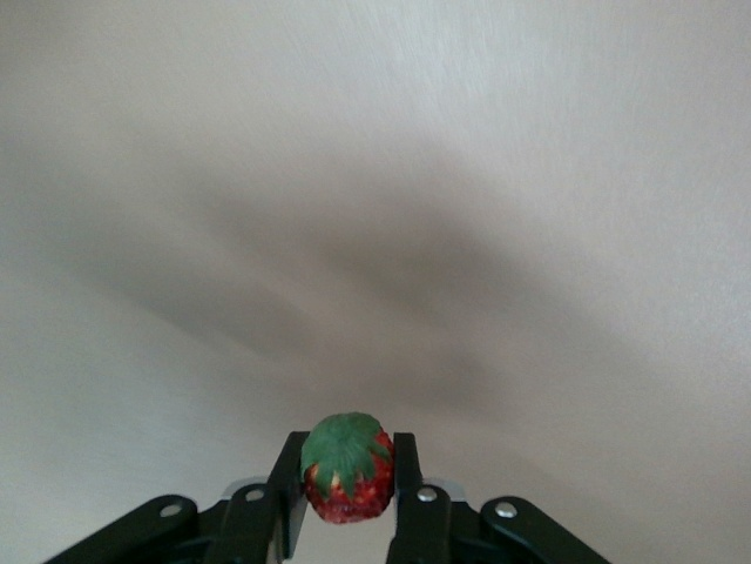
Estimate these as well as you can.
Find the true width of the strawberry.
I'd put it at 2.7cm.
